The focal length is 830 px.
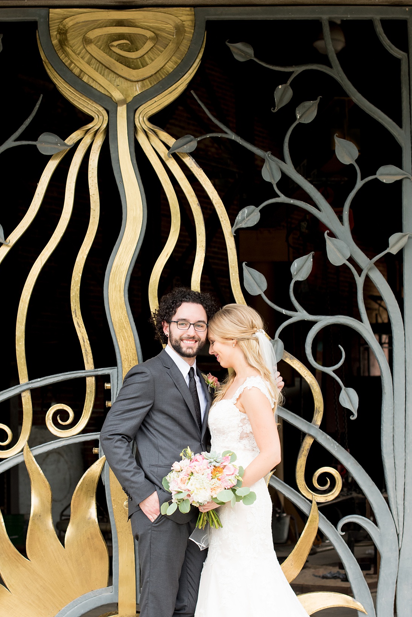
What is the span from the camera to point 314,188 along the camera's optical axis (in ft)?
13.8

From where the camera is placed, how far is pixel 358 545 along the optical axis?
27.8 ft

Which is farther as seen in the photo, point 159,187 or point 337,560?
point 159,187

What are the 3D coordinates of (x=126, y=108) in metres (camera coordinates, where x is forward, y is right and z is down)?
(4.29, -0.41, -1.03)

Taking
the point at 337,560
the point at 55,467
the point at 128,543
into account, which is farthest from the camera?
the point at 55,467

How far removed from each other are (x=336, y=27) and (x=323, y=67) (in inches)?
183

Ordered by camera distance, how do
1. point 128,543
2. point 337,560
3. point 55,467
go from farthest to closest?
point 55,467
point 337,560
point 128,543

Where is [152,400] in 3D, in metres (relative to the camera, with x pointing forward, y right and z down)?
(3.76, -0.24, 0.42)

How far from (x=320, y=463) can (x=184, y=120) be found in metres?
5.48

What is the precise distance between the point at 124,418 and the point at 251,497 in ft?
2.25

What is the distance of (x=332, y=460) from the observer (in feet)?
39.5

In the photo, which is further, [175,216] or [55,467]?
[55,467]

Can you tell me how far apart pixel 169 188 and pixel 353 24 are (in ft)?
12.8

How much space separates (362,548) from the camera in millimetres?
8392

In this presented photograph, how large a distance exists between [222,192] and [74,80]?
331 inches

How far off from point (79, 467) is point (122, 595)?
6.92 m

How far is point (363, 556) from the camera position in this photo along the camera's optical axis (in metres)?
7.93

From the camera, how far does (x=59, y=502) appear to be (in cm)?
1044

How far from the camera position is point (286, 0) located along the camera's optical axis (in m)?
4.29

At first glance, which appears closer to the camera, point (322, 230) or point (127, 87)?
point (127, 87)

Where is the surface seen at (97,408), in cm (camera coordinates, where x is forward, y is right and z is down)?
(1120, -148, 138)

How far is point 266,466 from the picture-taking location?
138 inches

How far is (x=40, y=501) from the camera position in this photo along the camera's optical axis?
13.4 feet
